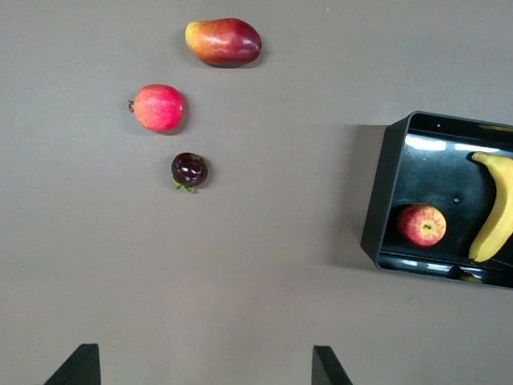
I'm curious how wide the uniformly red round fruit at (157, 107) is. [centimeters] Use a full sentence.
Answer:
In reality, the uniformly red round fruit at (157, 107) is 7.8 cm wide.
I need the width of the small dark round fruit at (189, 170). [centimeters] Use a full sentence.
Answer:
From the image, the width of the small dark round fruit at (189, 170) is estimated at 6.0 cm.
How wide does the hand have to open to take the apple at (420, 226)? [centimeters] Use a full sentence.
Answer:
A gripper closing on the apple at (420, 226) needs an opening of about 7.6 cm.
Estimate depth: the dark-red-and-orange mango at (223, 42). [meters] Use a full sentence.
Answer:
The distance from the camera to the dark-red-and-orange mango at (223, 42) is 0.550 m.
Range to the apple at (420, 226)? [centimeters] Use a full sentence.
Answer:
The camera sees the apple at (420, 226) at a depth of 58.1 cm.
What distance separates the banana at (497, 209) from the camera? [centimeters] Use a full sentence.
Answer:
Measured from the camera, the banana at (497, 209) is 60.9 cm away.
